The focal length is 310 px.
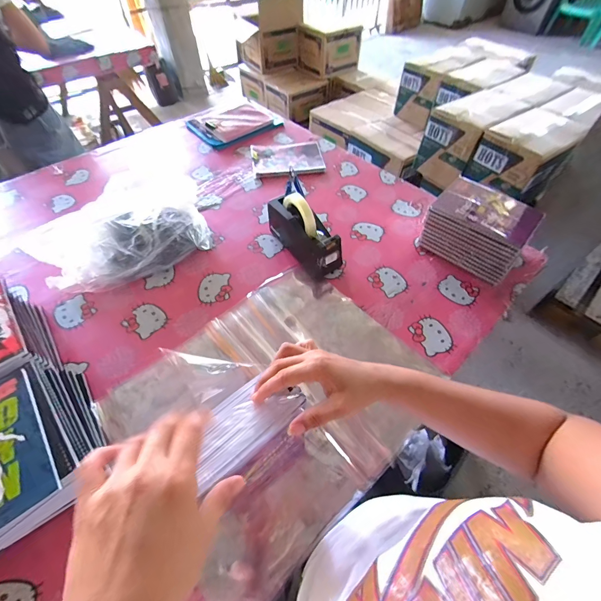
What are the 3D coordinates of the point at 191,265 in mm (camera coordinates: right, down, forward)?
(-253, -82, 719)

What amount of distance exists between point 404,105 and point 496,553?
7.472ft

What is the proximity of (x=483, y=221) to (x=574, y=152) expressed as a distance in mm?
949

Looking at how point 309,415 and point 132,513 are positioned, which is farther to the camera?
point 309,415

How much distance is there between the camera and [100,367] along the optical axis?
1.878 feet

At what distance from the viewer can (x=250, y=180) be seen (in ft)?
3.006

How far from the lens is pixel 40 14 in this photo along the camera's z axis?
170.7 centimetres

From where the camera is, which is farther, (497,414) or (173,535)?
(497,414)

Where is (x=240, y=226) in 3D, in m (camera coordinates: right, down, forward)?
(-0.156, -0.193, 0.803)

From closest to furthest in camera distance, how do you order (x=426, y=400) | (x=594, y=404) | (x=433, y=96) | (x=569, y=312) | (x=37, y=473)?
(x=426, y=400)
(x=37, y=473)
(x=594, y=404)
(x=569, y=312)
(x=433, y=96)

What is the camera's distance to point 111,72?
61.79 inches

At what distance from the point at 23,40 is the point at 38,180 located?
2.753ft

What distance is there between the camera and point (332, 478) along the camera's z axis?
1.527ft

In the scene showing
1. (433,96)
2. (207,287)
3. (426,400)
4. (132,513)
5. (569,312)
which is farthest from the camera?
(433,96)

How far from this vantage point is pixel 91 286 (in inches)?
26.05

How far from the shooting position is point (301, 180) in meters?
0.917

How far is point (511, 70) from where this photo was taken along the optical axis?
5.342 ft

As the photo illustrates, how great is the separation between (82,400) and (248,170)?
73.5 cm

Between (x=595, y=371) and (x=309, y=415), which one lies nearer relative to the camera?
(x=309, y=415)

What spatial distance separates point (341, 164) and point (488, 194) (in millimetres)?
441

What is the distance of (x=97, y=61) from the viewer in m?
1.512

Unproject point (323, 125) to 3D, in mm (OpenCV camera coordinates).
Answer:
(158, -1200, 2124)

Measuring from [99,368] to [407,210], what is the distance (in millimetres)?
805
